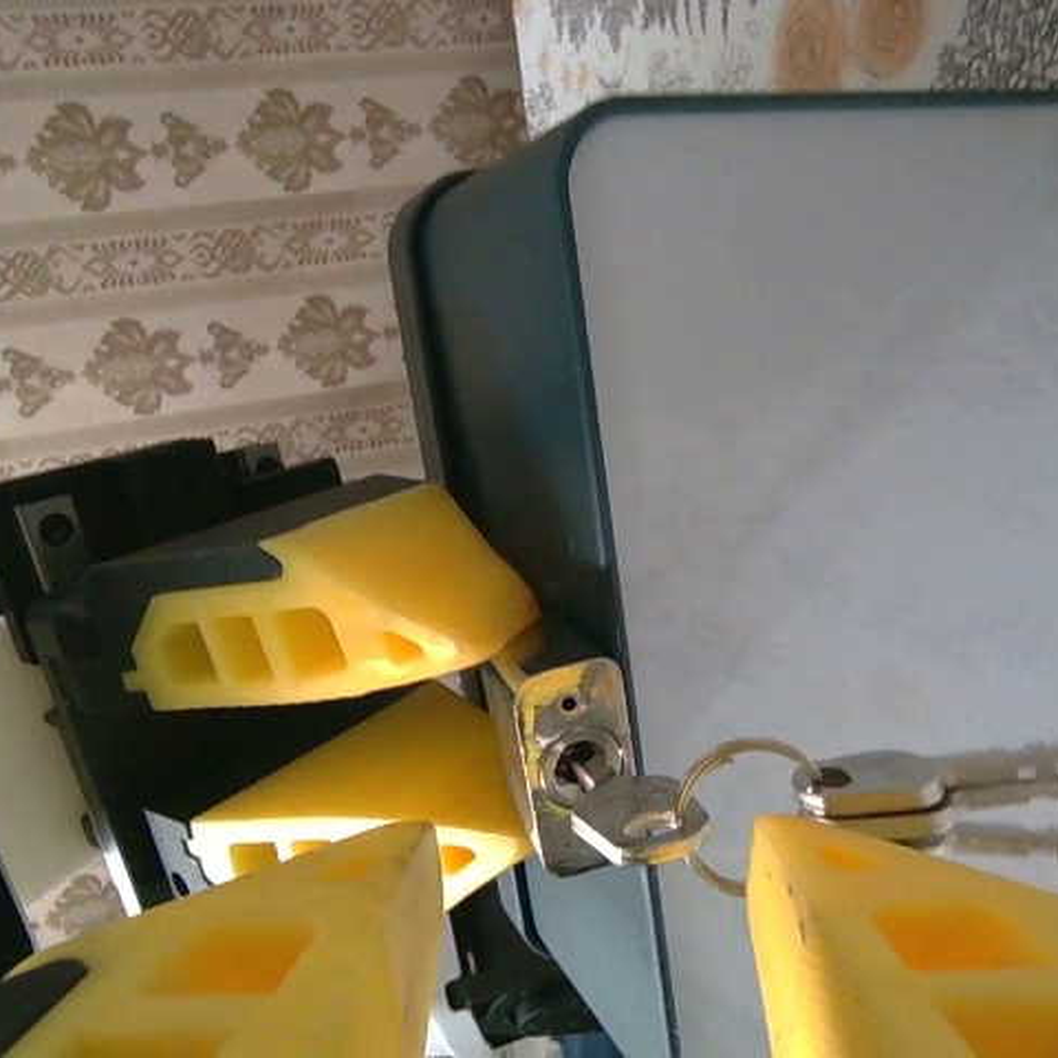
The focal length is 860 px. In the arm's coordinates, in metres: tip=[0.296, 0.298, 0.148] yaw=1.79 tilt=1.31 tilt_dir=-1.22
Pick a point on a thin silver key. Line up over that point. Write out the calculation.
Thin silver key: pixel (633, 812)
Where the gripper would land: right of the image
Offset right in the image ≈ -0.009 m
Offset up in the image ≈ -0.006 m
Image right, in the arm's axes = (cos(yaw), sin(yaw)) = (cos(1.79), sin(1.79)) = (-0.217, 0.976)
Image up, in the arm's axes = (-sin(yaw), cos(yaw)) = (-0.976, -0.217)
Move = offset right · image right + offset up · image up = -0.009 · (-0.217, 0.976) + (-0.006) · (-0.976, -0.217) = (0.008, -0.007) m
Target = tip + move = (0.296, 0.298) + (0.008, -0.007) = (0.304, 0.291) m
Length of the move = √(0.008² + (-0.007)²) = 0.011 m
Lined up before the move (within 0.02 m)? 0.011 < 0.02, so yes
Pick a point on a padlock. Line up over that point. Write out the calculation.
Padlock: pixel (567, 739)
Where the gripper would land: right of the image
Offset right in the image ≈ -0.020 m
Offset up in the image ≈ -0.004 m
Image right, in the arm's axes = (cos(yaw), sin(yaw)) = (cos(1.79), sin(1.79)) = (-0.217, 0.976)
Image up, in the arm's axes = (-sin(yaw), cos(yaw)) = (-0.976, -0.217)
Move = offset right · image right + offset up · image up = -0.020 · (-0.217, 0.976) + (-0.004) · (-0.976, -0.217) = (0.008, -0.019) m
Target = tip + move = (0.296, 0.298) + (0.008, -0.019) = (0.304, 0.279) m
Length of the move = √(0.008² + (-0.019)²) = 0.021 m
Lined up before the move (within 0.02 m)? 0.021 ≥ 0.02, so no
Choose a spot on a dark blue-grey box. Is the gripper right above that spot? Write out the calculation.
Dark blue-grey box: pixel (865, 397)
Where the gripper would land: right of the image
Offset right in the image ≈ -0.052 m
Offset up in the image ≈ 0.023 m
Image right, in the arm's axes = (cos(yaw), sin(yaw)) = (cos(1.79), sin(1.79)) = (-0.217, 0.976)
Image up, in the arm's axes = (-sin(yaw), cos(yaw)) = (-0.976, -0.217)
Move = offset right · image right + offset up · image up = -0.052 · (-0.217, 0.976) + 0.023 · (-0.976, -0.217) = (-0.011, -0.056) m
Target = tip + move = (0.296, 0.298) + (-0.011, -0.056) = (0.285, 0.242) m
Length of the move = √((-0.011)² + (-0.056)²) = 0.057 m
Lined up (within 0.02 m)? 0.057 ≥ 0.02, so no
